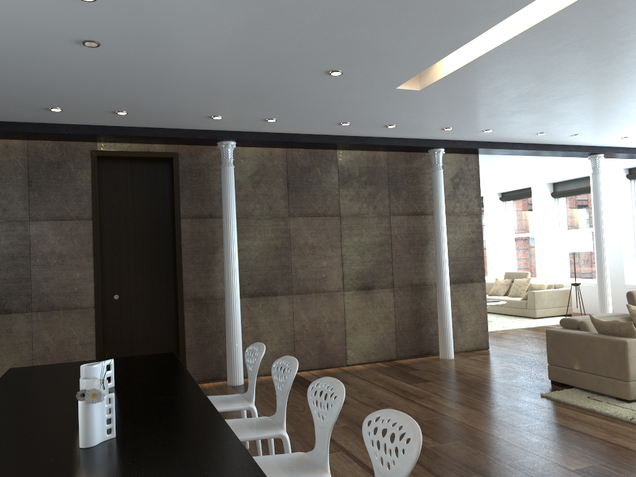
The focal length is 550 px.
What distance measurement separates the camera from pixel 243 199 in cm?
694

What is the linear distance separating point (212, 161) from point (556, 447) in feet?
15.8

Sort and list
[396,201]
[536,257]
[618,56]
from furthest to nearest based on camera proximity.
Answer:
[536,257] → [396,201] → [618,56]

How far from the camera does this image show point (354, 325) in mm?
7385

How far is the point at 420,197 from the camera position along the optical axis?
7.84 m

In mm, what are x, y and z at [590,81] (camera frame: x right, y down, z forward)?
(2553, -1472, 5151)

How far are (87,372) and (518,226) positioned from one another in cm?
1301

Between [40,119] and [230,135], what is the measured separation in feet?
6.53

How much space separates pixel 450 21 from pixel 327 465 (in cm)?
288

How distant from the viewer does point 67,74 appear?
173 inches

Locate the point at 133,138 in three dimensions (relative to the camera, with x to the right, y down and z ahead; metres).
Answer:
(-2.09, -1.13, 6.23)

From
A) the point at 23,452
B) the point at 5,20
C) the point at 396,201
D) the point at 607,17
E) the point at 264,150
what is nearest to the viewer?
the point at 23,452

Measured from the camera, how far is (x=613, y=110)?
20.6 feet

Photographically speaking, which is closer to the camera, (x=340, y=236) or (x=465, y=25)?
(x=465, y=25)

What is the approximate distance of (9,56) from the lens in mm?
3968

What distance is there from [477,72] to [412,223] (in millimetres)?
3254

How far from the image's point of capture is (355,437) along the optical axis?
4.43m

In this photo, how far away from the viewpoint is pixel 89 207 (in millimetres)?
6303

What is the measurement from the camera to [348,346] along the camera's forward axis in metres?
7.34

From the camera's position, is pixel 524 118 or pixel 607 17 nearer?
pixel 607 17

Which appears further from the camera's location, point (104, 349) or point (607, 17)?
point (104, 349)

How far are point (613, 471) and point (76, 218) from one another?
5.64m

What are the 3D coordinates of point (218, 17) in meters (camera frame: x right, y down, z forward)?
(-0.63, -1.40, 3.47)
